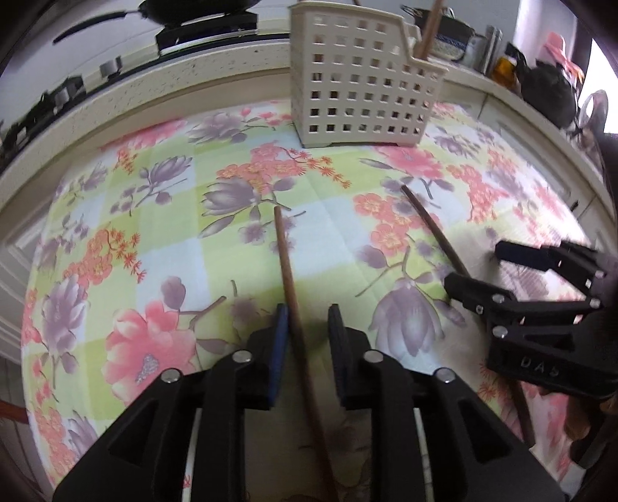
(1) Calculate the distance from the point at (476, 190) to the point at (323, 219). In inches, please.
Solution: 7.3 in
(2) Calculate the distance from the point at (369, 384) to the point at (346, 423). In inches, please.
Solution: 2.1 in
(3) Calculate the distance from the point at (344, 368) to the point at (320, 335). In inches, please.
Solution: 2.0 in
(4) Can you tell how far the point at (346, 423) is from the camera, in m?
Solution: 0.099 m
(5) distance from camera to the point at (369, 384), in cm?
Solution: 6.9 cm
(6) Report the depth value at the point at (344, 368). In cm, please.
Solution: 7.6 cm
